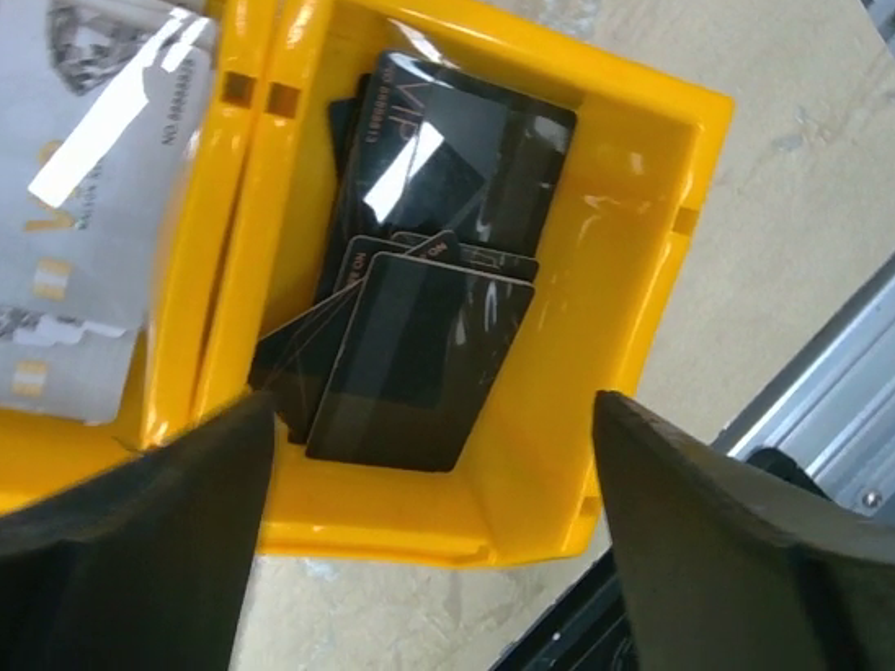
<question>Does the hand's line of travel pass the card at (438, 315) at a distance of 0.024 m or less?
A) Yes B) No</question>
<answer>B</answer>
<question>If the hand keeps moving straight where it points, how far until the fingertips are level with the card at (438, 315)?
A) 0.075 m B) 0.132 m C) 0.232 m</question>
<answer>A</answer>
